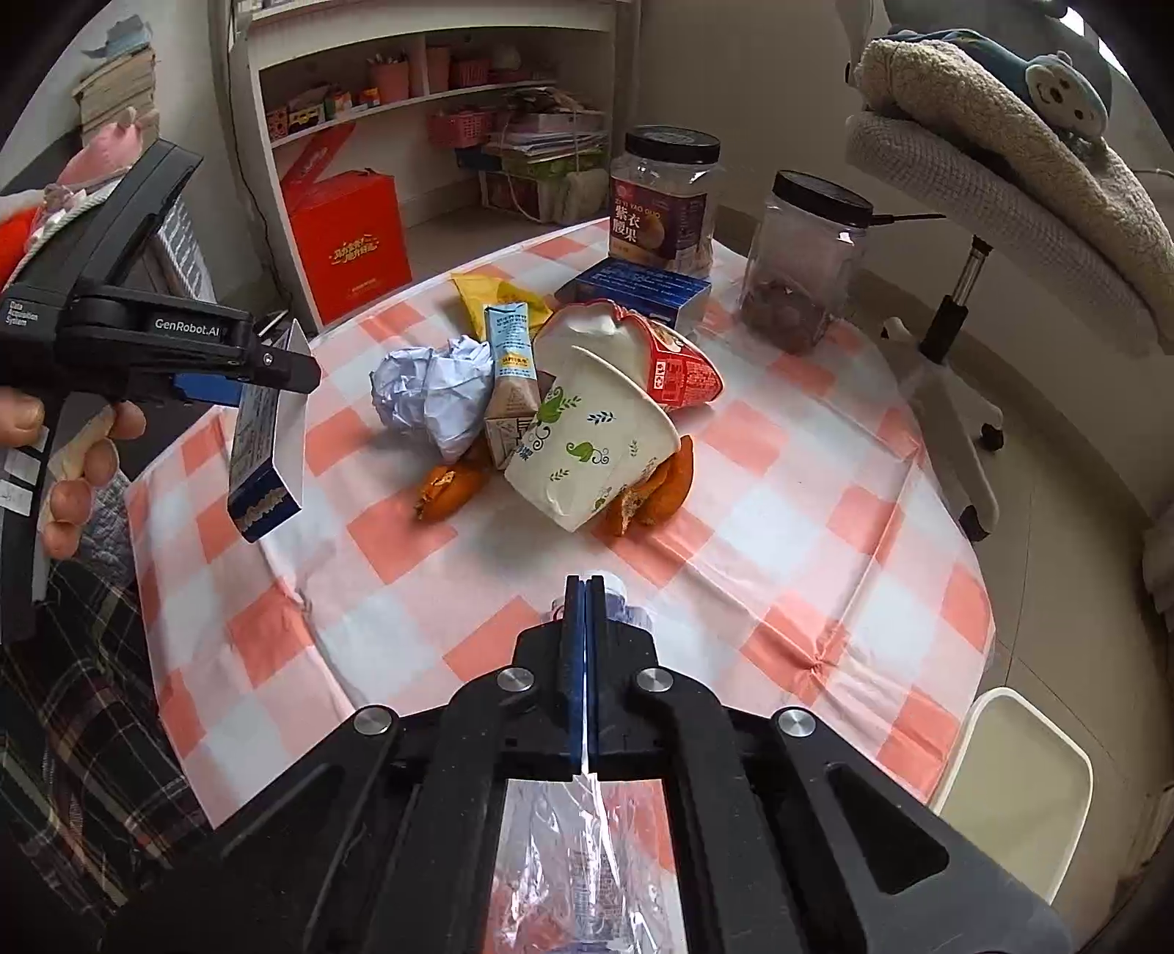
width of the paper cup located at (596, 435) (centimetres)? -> Maybe 8.0 cm.
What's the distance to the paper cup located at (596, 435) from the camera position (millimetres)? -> 229 mm or so.
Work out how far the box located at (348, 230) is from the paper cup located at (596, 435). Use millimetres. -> 909 mm or so.
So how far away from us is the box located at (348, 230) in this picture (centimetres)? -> 76.9 cm, roughly.
